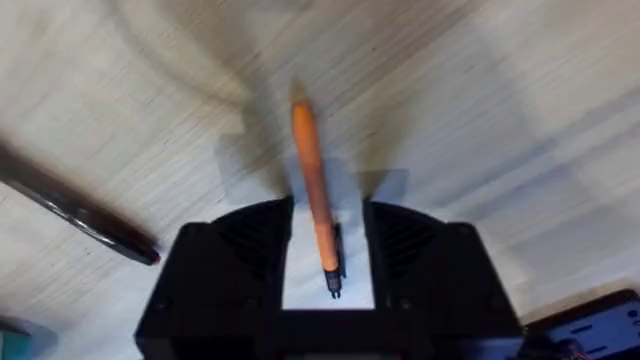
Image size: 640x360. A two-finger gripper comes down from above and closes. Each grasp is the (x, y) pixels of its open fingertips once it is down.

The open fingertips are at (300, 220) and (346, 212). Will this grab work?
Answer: Yes

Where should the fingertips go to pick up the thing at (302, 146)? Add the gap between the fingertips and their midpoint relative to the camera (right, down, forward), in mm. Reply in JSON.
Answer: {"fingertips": [[294, 222], [352, 214]], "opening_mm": 34, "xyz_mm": [-1, 26, 214]}

